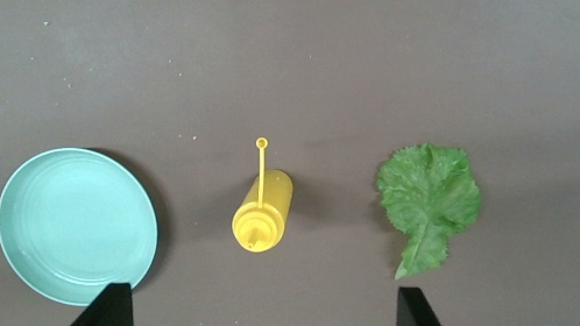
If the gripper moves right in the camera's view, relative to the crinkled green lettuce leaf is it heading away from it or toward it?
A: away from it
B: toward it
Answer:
B
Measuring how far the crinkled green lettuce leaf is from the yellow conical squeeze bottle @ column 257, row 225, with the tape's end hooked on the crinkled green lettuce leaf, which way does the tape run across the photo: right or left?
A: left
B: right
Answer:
A
